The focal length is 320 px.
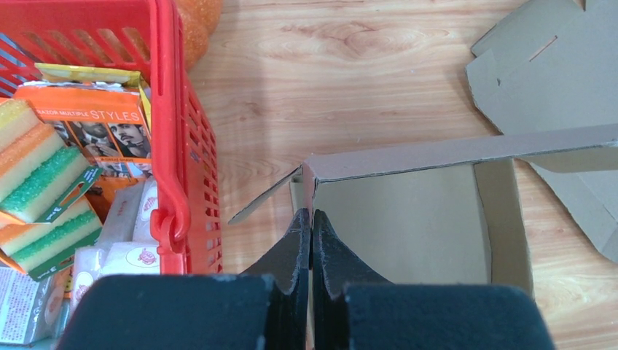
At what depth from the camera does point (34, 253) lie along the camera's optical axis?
27.2 cm

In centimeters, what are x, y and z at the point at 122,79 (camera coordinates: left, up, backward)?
(15.6, 8.0, -25.4)

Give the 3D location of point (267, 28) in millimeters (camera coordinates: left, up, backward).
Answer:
(64, 205, -430)

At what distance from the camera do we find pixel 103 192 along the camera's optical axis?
32.2cm

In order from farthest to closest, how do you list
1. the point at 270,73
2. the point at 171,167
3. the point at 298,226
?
1. the point at 270,73
2. the point at 171,167
3. the point at 298,226

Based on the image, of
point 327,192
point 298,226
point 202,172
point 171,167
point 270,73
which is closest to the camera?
point 298,226

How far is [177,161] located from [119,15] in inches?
4.19

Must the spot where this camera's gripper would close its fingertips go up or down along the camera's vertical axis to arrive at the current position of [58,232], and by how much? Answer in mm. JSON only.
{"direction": "down", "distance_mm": 32}

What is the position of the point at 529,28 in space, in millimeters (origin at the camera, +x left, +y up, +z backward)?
(-312, 217, -452)

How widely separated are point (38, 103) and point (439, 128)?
43.2 cm

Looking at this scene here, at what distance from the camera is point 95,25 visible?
0.204 meters

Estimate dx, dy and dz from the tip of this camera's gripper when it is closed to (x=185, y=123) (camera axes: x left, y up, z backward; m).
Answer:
(0.077, 0.051, -0.042)

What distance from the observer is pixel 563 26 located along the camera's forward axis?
455 mm

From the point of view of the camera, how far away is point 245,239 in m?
0.401

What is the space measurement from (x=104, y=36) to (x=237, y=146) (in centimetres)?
20.6

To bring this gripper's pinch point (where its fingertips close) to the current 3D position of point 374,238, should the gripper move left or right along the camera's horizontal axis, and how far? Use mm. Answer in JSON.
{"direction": "right", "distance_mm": 76}

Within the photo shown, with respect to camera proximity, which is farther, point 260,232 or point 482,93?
point 482,93

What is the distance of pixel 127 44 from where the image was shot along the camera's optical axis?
0.727ft

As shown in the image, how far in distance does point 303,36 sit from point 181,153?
1.048 ft

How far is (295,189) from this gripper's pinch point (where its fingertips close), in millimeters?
243

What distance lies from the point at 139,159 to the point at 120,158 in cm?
1.7

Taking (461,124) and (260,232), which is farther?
(461,124)

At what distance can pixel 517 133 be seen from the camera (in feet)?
1.429

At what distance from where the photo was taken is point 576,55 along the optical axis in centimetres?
45.3

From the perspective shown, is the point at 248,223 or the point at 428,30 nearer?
the point at 248,223

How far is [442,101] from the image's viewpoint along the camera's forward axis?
0.435 m

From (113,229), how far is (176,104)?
16.5 centimetres
